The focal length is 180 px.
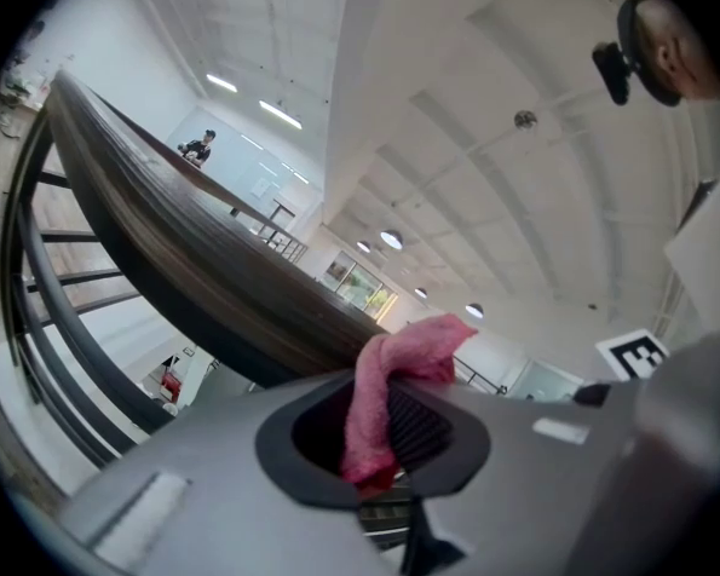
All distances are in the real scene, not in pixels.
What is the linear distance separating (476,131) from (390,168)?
2.18m

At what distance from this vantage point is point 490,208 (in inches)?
113.20

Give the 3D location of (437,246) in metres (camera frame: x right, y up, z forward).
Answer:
(2.436, 1.306, 5.351)

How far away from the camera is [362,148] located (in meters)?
2.59

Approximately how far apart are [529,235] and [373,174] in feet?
12.55

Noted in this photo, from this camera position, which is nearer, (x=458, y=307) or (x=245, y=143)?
(x=245, y=143)

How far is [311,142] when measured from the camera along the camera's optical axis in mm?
3781

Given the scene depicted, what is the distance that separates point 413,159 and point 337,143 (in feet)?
6.65

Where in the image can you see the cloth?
(410, 350)

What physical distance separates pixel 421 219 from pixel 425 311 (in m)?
4.91

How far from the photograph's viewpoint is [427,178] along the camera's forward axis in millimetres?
3345

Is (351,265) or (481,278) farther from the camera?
(351,265)

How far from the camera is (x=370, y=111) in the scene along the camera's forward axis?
61.38 inches

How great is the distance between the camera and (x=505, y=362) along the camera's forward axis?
13.725 ft

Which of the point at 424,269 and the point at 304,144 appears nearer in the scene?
the point at 304,144

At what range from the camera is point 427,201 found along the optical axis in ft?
12.29

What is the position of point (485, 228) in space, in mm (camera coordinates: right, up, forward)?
(2813, 1321, 3445)

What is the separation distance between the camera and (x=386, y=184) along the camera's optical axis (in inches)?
167.98
